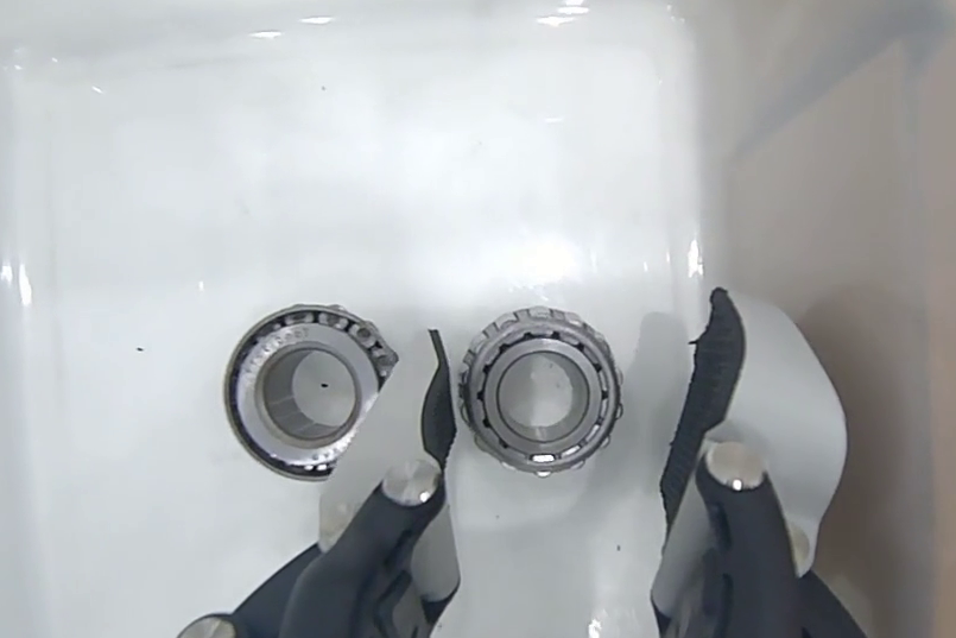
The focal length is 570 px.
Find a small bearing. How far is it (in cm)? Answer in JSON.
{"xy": [542, 385], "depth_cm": 13.1}
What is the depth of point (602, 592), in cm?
13.8
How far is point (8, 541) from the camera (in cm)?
13.2
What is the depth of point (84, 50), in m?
0.131
